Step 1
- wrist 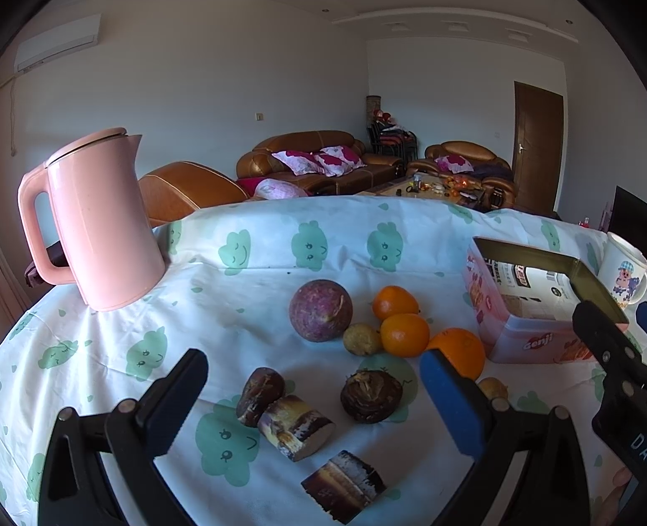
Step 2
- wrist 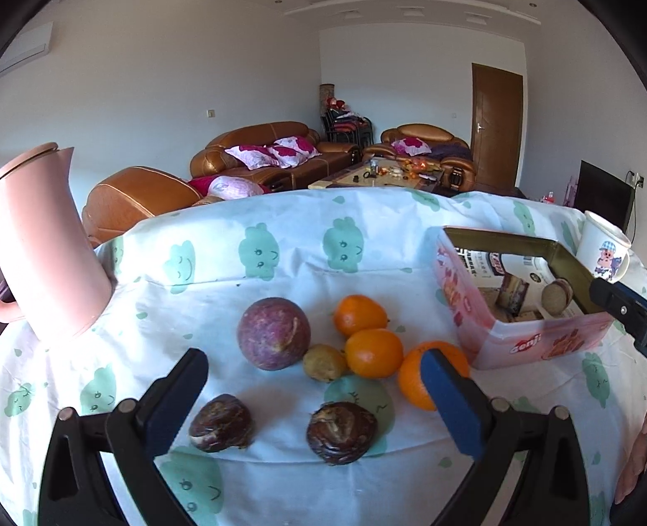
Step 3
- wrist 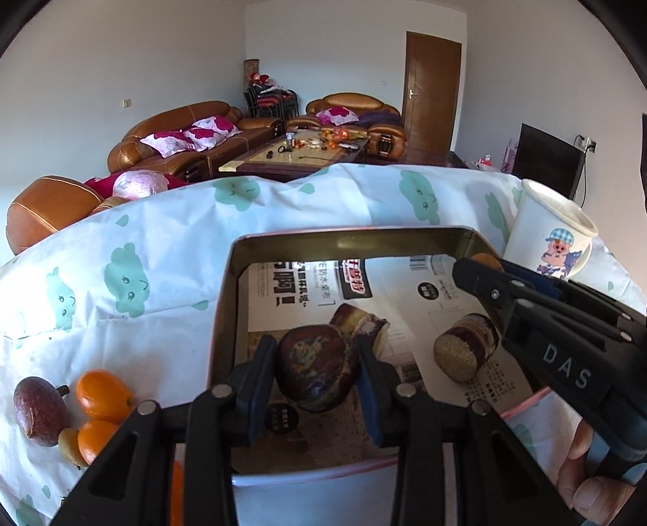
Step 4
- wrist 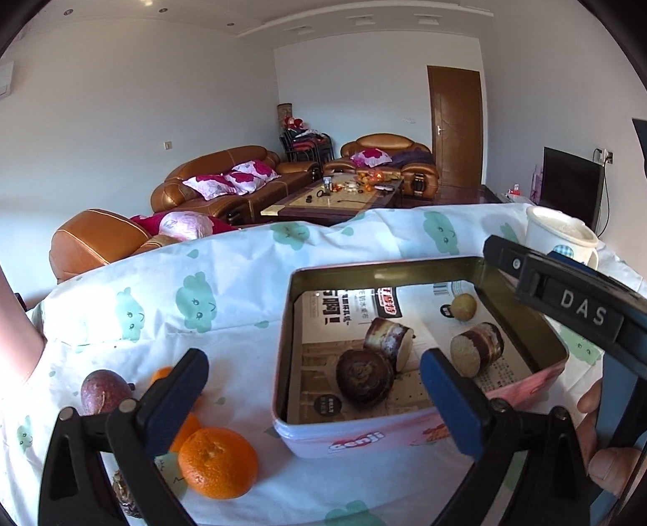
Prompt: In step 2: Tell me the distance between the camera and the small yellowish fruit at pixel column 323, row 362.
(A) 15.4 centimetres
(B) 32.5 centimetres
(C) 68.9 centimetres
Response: (A)

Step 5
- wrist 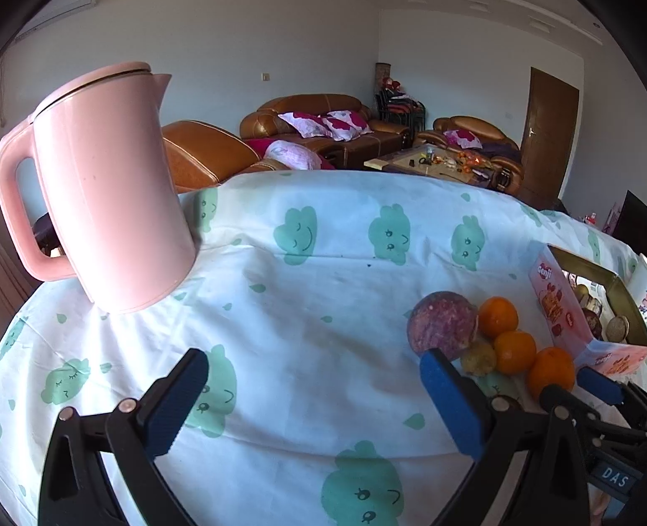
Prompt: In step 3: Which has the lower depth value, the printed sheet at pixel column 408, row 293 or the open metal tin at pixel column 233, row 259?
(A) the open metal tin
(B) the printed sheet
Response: (A)

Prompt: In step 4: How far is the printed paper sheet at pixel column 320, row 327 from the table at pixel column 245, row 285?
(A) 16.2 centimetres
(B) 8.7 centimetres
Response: (B)

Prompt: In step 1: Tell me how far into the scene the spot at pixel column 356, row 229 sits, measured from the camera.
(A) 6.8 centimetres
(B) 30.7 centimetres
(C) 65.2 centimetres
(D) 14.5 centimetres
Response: (B)

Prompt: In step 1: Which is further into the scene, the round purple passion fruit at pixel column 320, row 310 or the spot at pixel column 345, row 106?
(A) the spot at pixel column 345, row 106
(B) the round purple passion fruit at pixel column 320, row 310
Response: (A)

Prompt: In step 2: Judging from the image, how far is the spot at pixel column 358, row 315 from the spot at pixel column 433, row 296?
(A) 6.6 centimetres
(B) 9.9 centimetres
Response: (B)

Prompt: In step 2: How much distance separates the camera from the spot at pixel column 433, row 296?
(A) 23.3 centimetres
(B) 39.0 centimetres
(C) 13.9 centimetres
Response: (A)

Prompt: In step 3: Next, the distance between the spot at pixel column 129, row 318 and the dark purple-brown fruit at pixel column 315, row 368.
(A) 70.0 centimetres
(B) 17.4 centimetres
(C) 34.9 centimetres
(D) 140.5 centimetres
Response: (B)

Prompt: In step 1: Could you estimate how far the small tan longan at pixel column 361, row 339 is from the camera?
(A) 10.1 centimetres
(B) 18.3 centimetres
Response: (B)

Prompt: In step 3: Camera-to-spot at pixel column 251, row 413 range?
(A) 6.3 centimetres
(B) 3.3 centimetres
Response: (A)

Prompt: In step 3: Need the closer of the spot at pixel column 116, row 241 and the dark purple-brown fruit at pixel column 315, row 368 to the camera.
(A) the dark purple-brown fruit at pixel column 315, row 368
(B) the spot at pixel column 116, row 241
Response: (A)

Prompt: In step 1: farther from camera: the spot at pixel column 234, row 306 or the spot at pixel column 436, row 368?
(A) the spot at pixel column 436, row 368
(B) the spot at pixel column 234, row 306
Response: (B)

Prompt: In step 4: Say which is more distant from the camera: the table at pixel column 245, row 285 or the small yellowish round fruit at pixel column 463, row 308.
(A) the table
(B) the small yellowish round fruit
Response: (A)

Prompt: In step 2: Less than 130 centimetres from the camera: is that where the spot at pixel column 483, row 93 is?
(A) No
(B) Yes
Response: (A)

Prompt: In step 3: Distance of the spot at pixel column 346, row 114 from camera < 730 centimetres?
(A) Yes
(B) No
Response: (A)

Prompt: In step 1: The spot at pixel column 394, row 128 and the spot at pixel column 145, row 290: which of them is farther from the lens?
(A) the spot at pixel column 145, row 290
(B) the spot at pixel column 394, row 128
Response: (B)

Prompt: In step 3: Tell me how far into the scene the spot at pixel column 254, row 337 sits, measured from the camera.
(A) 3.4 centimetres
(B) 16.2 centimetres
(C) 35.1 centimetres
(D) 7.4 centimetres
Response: (B)

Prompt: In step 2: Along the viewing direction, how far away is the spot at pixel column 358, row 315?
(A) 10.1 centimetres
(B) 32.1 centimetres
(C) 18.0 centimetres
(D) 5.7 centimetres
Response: (C)

